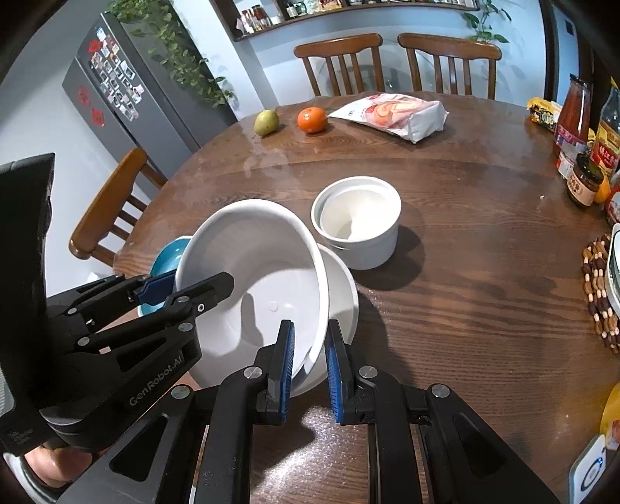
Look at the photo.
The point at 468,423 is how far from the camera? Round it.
About 2 in.
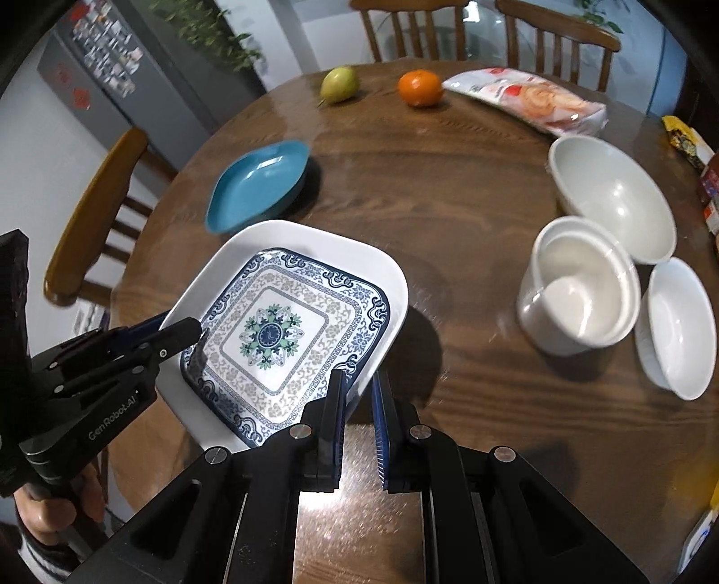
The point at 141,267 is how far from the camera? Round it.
About 13 in.
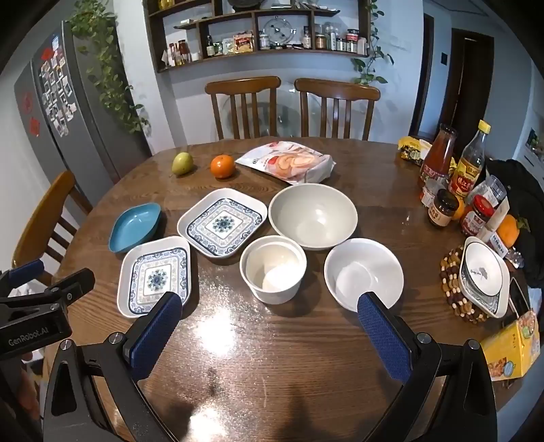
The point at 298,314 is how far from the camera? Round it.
About 11 in.
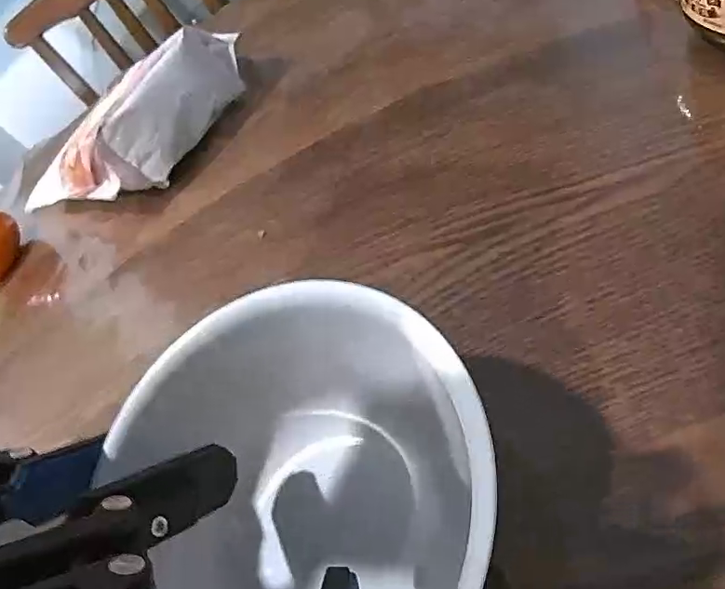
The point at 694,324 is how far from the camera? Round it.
About 6 in.
